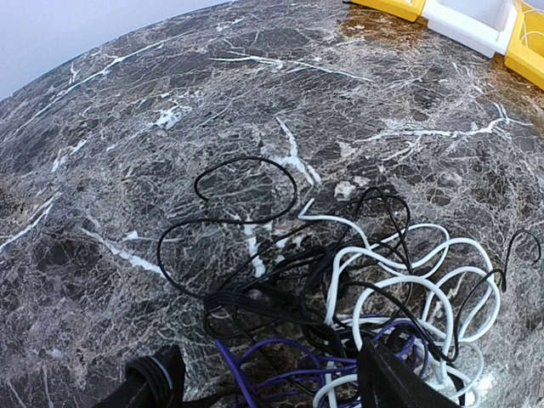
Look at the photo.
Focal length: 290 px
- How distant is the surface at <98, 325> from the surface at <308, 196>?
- I'd say 6.2 inches.
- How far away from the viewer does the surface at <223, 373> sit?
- The surface at <223, 373> sits about 5.3 inches away.
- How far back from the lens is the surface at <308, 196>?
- The camera is 7.4 inches from the surface at <308, 196>.
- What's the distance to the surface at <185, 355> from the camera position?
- The camera is 5.6 inches from the surface at <185, 355>.
